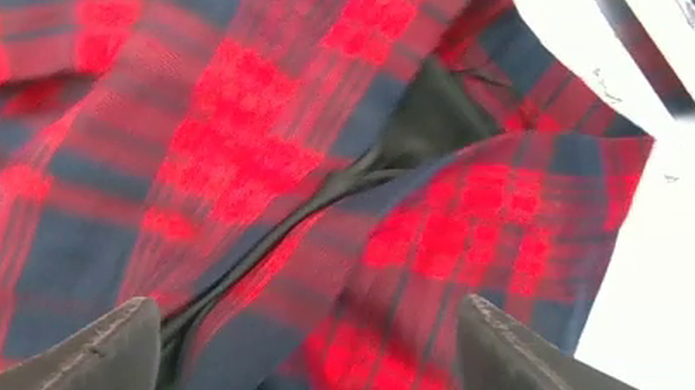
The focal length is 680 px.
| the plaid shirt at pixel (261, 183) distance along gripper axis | 108 mm |
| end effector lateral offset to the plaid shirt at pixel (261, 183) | left: 20 mm |
